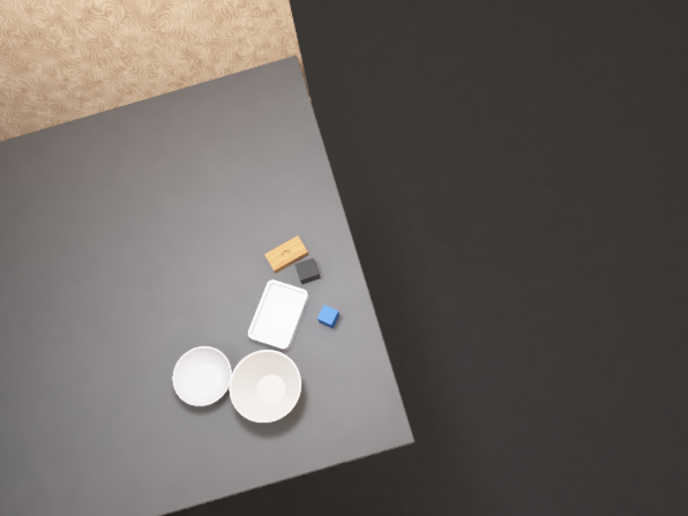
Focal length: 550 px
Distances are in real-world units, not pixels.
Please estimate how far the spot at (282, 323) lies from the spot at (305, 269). 4.7 inches.
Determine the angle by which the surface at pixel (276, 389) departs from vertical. 90 degrees.
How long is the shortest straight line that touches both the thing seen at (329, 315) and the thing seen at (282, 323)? 1.5 inches.
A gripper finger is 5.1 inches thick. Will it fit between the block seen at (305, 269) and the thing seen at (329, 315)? No.
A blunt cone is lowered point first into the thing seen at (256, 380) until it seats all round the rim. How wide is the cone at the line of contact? 5.1 inches.
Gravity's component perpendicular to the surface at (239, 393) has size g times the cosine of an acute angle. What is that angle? 56 degrees.
